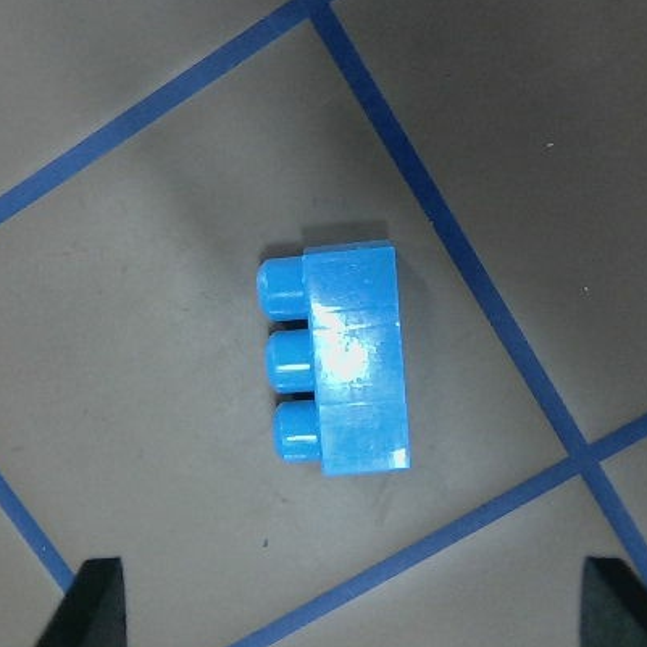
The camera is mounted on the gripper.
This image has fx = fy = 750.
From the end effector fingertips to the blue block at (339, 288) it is 130 mm.
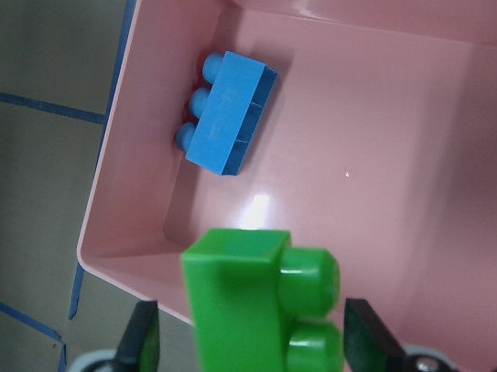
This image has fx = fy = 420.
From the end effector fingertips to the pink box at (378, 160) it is 208 mm.
